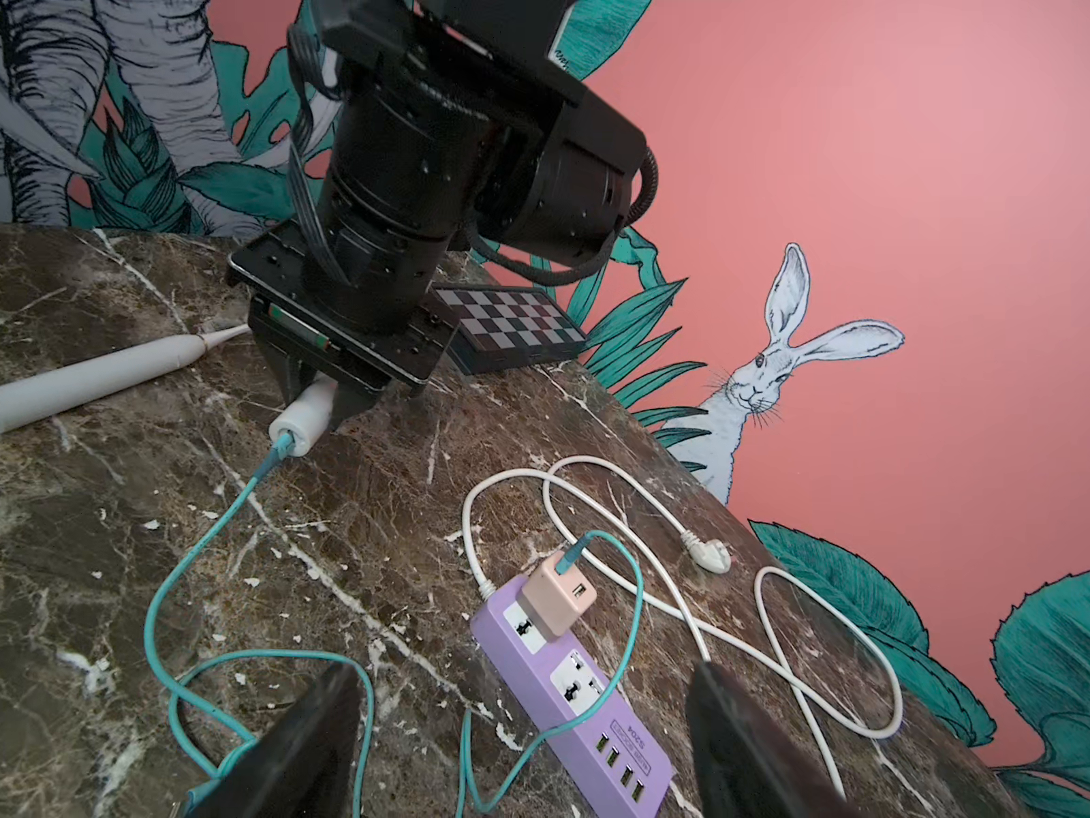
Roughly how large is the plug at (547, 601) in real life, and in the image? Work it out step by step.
Actual size ≈ 4.8 cm
Edge pixels: (529, 618), (580, 573)
Apparent size = √((580 − 529)² + (618 − 573)²) = 68 px
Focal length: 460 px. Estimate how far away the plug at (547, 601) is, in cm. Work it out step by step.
Distance from the camera = focal length × actual size ÷ apparent size = 460 × 4.8 ÷ 68 = 32.5 cm
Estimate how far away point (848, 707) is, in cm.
47.8
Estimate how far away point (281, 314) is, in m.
0.216
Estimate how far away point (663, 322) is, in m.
0.681
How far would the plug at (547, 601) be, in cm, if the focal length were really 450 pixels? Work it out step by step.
Distance from the camera = focal length × actual size ÷ apparent size = 450 × 4.8 ÷ 68 = 31.8 cm
